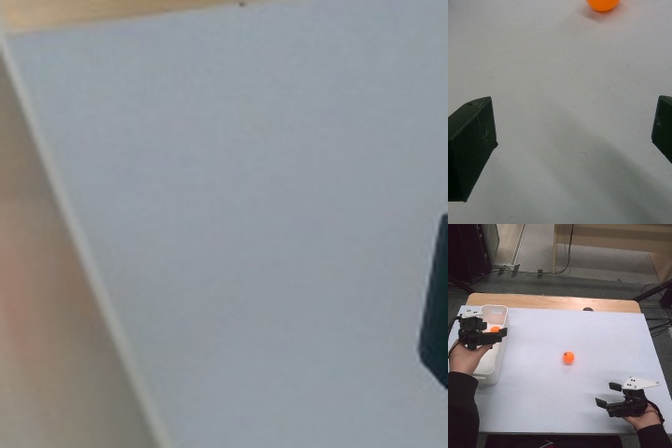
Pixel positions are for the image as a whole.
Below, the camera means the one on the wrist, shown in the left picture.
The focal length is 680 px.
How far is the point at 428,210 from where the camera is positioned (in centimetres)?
33.4

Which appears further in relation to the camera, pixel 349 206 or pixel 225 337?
pixel 349 206

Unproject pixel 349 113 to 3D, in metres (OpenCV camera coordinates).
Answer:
(0.061, -0.056, 0.360)

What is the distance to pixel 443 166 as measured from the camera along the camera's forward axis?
1.163 ft

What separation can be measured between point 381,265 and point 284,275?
45 mm

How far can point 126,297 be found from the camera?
0.852ft

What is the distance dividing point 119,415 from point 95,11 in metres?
0.30

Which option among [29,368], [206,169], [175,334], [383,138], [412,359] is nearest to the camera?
[29,368]

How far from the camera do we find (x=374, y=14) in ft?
1.38

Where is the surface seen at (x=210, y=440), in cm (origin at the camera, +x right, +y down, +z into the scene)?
(-0.5, 7.5, 23.5)

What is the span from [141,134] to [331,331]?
12.1 cm

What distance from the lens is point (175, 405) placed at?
0.24m

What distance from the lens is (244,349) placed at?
0.26 metres

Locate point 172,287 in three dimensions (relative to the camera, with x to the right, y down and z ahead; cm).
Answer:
(-2.1, 2.5, 26.8)

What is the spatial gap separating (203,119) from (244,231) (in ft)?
0.22

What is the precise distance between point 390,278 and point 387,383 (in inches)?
1.97

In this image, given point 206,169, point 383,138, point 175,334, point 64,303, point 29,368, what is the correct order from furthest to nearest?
point 383,138
point 206,169
point 175,334
point 29,368
point 64,303

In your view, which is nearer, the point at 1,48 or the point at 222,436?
the point at 1,48

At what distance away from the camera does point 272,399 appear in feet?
0.82

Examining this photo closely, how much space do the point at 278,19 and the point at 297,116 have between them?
0.249 ft

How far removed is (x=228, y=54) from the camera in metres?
0.36

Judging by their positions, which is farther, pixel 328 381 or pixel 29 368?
pixel 328 381

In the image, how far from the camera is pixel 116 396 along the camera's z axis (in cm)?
14.6
